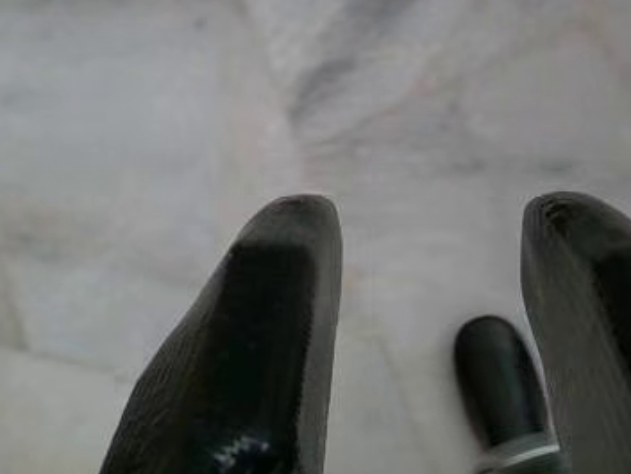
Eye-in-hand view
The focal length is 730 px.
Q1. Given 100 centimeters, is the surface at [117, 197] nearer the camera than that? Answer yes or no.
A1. yes

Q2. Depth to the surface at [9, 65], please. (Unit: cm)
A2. roughly 83.1 centimeters

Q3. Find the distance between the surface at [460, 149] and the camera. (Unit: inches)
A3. roughly 27.3 inches

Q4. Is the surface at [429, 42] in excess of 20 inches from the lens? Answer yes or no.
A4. yes

